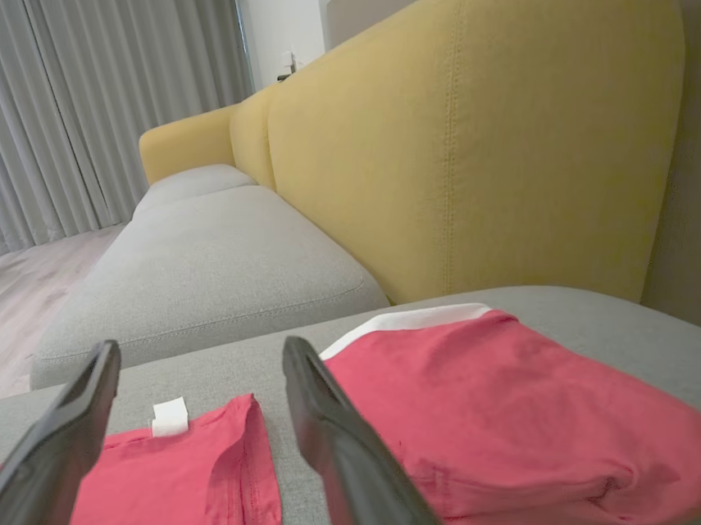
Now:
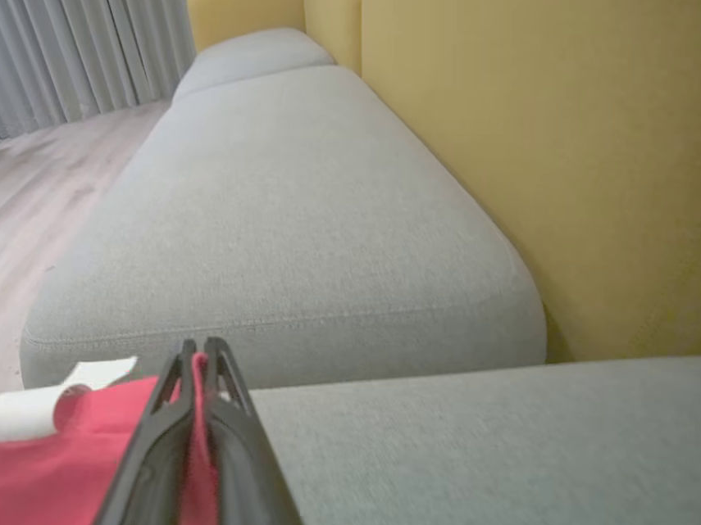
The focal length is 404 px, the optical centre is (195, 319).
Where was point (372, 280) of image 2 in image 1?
[275, 289]
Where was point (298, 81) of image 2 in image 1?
[229, 195]
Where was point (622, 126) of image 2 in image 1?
[396, 187]
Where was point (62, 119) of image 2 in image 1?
[31, 243]
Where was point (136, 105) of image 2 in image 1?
[98, 228]
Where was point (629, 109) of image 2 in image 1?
[397, 177]
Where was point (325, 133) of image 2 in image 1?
[246, 221]
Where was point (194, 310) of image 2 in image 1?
[163, 320]
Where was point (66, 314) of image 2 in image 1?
[70, 337]
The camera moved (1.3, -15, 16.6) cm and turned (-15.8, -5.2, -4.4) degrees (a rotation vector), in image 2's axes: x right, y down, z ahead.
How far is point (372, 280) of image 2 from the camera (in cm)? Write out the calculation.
Same point in image 1: (275, 289)
Lens distortion: small
Corrected for the turn = (275, 289) rotated by (15.8, 5.2, 4.4) degrees = (327, 178)
Disparity in y = 178 − 280 = -102 px
Pixels from centre = 178 − 319 = -141 px
Depth = (focal length × move down − pixels from centre × move ahead) ÷ disparity = (404 × (-15) − (-141) × 16.6) ÷ (-102) = (-6060 − (-2340.6)) ÷ (-102) = -3719.4 ÷ (-102) = 36.5 cm
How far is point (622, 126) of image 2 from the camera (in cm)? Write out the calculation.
Same point in image 1: (396, 187)
Lens distortion: too large to triangulate
Depth by eye ≈ 29.4 cm
